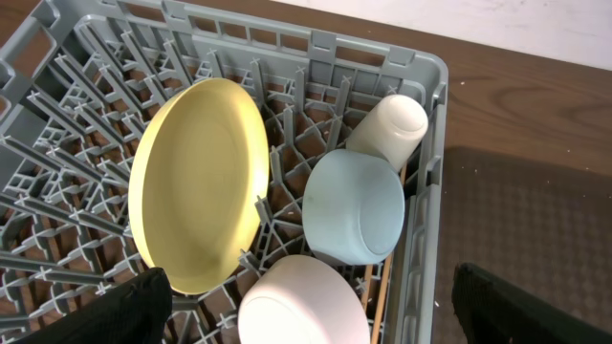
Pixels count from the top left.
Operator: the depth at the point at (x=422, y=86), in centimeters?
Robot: 38.4
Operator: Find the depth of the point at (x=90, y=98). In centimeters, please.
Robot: 42.5
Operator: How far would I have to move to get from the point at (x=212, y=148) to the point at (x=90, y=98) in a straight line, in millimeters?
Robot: 261
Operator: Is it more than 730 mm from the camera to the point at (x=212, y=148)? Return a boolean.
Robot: false
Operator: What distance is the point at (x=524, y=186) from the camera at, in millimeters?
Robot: 405
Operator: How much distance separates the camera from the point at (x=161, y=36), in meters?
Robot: 0.437
